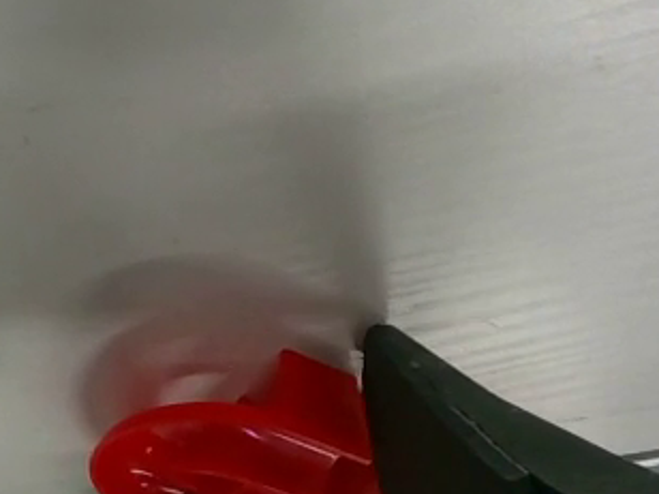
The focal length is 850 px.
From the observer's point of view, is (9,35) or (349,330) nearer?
(9,35)

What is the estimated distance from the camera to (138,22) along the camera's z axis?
11.1cm

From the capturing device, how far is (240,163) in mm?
127

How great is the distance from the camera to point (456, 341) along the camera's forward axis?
0.157 metres

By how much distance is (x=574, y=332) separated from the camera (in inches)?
6.28

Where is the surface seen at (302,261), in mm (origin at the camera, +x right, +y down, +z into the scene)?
(-5, 2, 141)

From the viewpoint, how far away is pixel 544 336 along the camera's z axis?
6.27 inches

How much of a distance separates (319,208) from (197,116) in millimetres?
25

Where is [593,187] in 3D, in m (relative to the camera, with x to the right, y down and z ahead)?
(0.041, -0.009, 0.139)

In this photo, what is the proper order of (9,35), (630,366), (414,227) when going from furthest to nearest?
(630,366) → (414,227) → (9,35)

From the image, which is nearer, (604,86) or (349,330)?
(604,86)

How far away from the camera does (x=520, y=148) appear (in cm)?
13.3

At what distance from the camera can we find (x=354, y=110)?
4.89 inches

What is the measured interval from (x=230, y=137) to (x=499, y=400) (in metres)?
0.052

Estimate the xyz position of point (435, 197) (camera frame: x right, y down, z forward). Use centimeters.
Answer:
(1.6, -0.8, 13.6)

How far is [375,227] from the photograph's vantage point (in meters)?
0.139

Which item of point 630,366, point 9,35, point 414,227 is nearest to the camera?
point 9,35

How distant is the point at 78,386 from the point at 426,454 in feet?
0.237

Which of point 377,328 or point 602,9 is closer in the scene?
point 602,9

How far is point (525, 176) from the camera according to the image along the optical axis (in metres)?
0.136

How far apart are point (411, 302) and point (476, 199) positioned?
0.074 ft

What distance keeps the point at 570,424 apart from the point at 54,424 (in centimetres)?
10.1

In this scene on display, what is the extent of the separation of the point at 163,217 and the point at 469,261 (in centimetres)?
5.2
